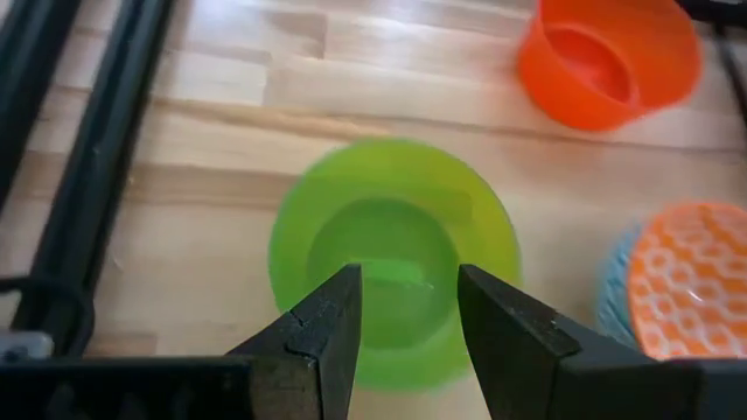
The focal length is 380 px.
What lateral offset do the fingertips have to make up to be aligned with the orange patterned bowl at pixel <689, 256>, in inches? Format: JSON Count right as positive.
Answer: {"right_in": 6.2}
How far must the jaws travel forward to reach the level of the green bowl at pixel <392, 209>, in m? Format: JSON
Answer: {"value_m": 0.117}
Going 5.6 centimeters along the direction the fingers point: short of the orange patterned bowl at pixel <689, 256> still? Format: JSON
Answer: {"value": true}
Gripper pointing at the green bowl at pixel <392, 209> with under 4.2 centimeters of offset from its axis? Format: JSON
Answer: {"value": true}
